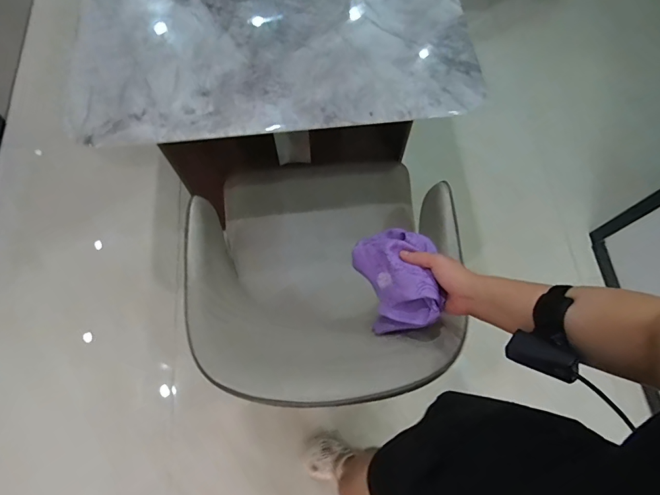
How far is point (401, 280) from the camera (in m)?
0.592
